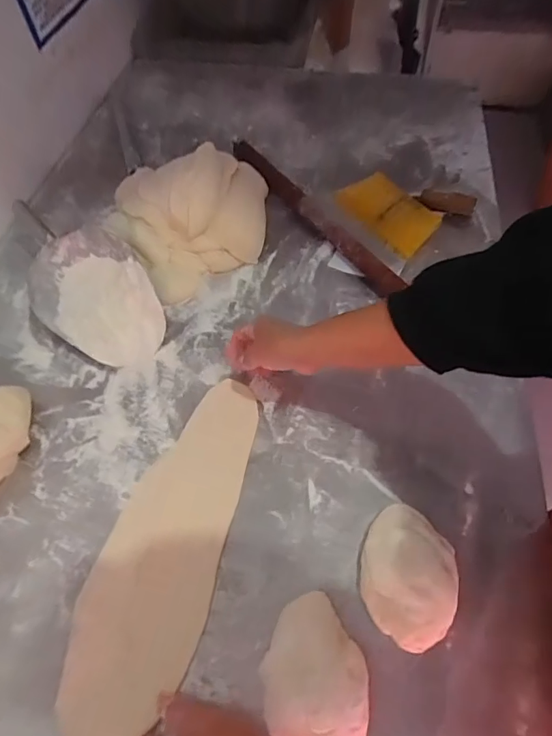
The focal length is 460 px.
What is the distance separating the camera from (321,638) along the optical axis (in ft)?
1.32

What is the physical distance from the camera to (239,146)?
0.85m

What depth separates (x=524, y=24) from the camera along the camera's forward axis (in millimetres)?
2079

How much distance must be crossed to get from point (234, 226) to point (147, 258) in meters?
0.14

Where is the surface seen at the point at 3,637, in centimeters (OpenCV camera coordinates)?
(-25.4, 25.2, 43.7)

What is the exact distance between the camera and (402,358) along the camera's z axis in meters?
0.44

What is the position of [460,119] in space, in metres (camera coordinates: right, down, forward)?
(0.376, -0.502, 0.929)

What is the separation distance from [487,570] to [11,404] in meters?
0.56

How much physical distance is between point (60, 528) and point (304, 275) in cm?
45.6

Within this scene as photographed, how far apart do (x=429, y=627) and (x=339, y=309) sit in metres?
0.40

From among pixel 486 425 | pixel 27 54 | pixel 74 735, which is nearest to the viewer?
pixel 74 735

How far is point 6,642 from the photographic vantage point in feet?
1.43

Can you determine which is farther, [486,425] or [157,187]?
[157,187]

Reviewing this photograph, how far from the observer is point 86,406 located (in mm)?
581

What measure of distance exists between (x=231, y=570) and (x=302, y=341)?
0.24 meters

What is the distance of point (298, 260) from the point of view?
0.71 m

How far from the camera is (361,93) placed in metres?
1.02

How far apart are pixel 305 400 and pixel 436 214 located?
395 millimetres

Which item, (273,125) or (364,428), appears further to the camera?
(273,125)

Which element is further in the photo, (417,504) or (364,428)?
(364,428)

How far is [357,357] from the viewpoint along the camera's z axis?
1.480 feet

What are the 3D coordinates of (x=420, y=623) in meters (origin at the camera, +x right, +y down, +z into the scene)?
(0.131, 0.232, 0.410)

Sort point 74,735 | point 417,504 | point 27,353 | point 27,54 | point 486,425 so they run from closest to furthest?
1. point 74,735
2. point 417,504
3. point 486,425
4. point 27,353
5. point 27,54
